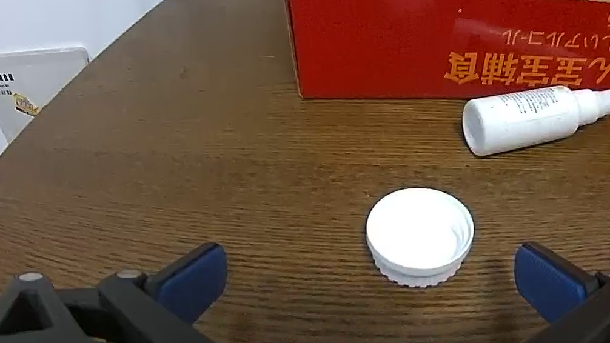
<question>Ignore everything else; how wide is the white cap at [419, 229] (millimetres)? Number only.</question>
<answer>40</answer>
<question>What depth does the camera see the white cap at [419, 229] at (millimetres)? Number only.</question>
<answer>166</answer>
